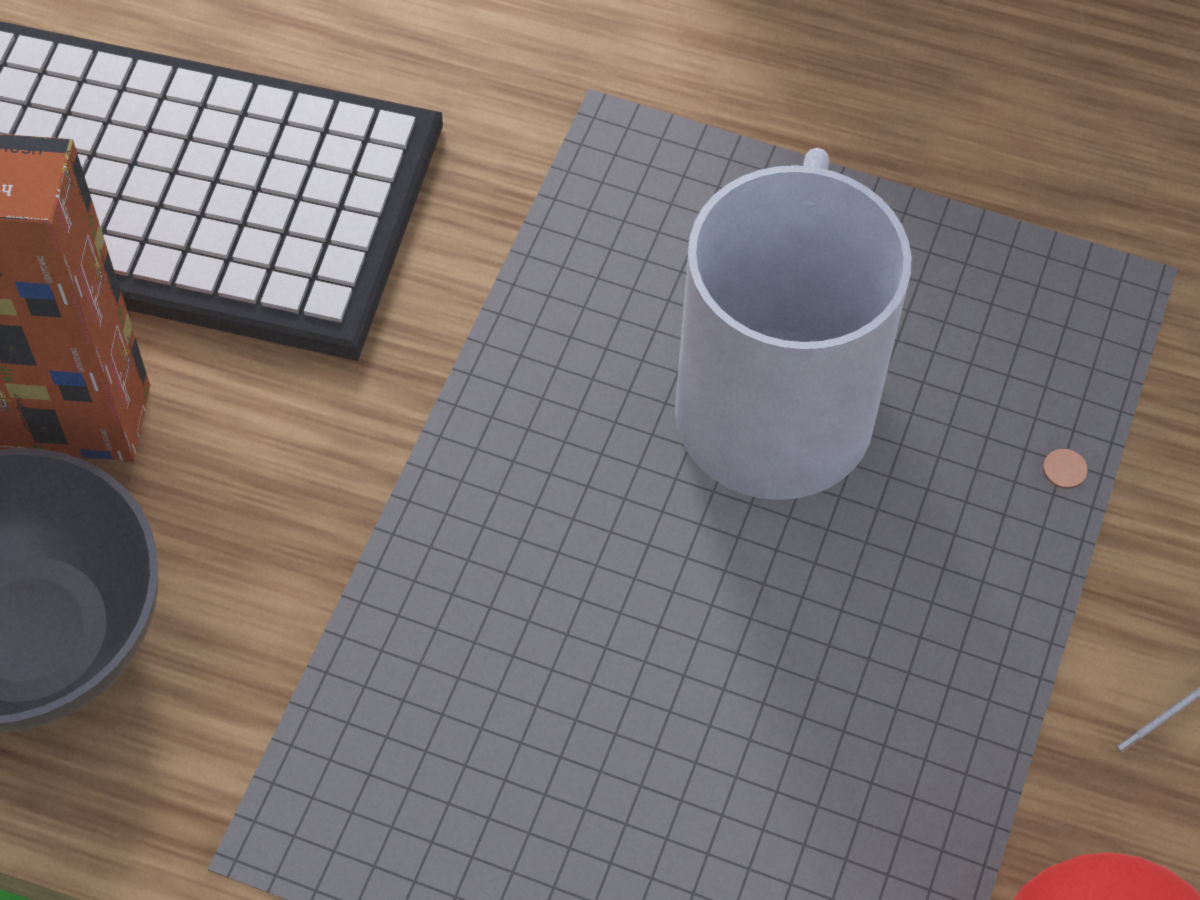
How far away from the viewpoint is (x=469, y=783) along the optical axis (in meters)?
0.83

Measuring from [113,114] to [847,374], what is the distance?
0.36m

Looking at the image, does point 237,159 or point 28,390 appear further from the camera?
point 237,159

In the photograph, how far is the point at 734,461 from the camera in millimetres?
876

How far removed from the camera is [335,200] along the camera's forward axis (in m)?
0.95

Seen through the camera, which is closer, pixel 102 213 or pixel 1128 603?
pixel 1128 603

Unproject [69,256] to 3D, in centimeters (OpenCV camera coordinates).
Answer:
(-19.0, -6.9, 78.0)

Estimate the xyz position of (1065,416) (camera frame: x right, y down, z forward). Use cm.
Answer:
(19.6, -1.4, 91.5)

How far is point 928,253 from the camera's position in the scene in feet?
3.14

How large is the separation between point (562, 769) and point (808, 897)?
0.10 metres

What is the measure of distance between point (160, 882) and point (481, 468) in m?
0.21

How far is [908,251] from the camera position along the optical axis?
817 millimetres

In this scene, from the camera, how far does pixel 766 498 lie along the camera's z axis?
0.89m

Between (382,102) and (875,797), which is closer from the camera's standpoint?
(875,797)

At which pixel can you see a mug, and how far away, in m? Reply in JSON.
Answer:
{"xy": [789, 287], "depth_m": 0.902}

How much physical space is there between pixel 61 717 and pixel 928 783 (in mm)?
328

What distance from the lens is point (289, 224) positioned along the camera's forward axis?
0.94m

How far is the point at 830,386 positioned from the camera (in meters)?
0.82
